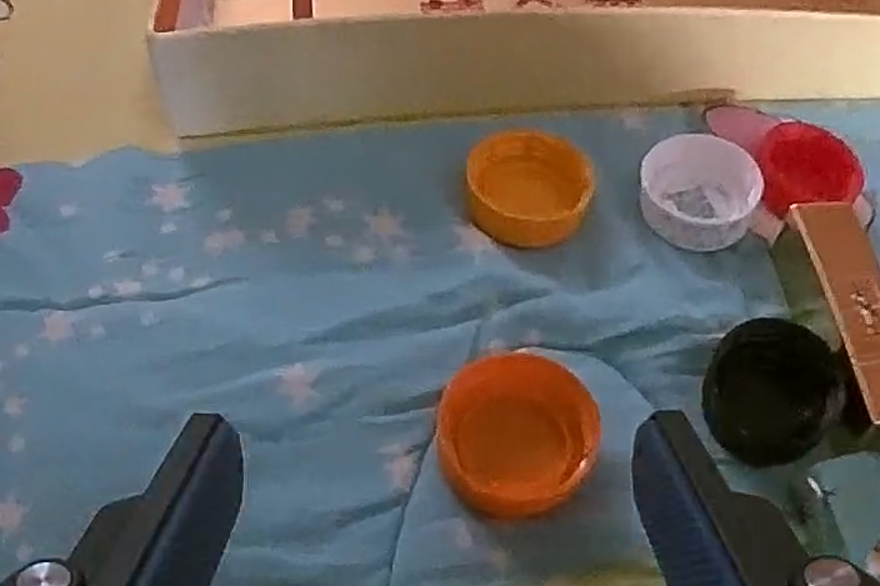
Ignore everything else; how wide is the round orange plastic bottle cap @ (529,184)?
About 3.0 cm across.
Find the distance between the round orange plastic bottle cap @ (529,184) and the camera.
I'd say 18.4 cm.
